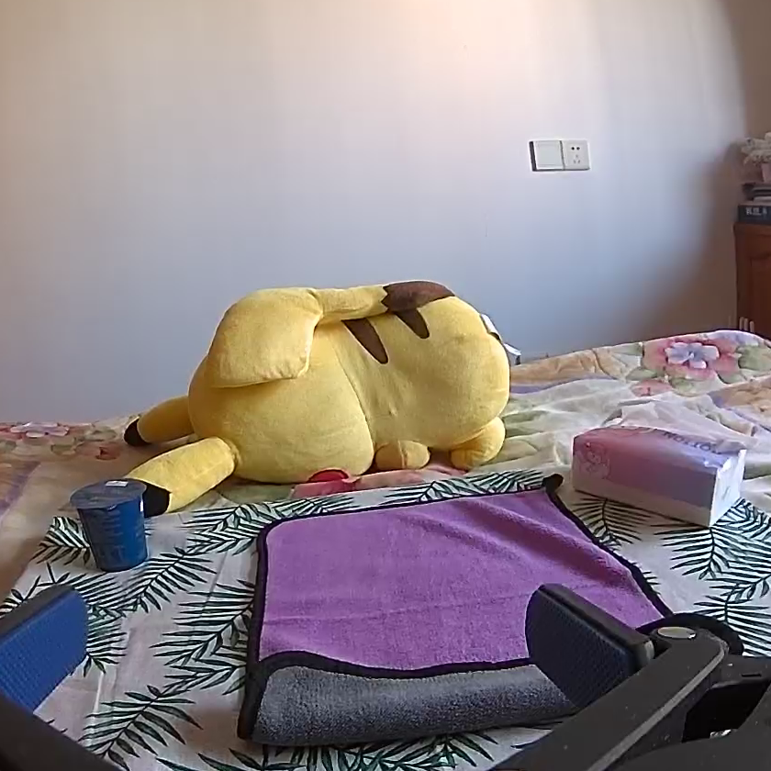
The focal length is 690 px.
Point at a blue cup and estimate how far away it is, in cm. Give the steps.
Location: (108, 507)
Edges: (81, 526), (144, 524)
Apparent size = √((144 − 81)² + (526 − 524)²) = 63 px
Actual size ≈ 5.4 cm
Distance from the camera = focal length × actual size ÷ apparent size = 690 × 5.4 ÷ 63 = 59.1 cm
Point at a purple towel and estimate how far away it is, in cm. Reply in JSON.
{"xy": [388, 619], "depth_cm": 44.8}
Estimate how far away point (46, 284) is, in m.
1.70
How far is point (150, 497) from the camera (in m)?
0.67
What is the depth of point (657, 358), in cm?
101.6
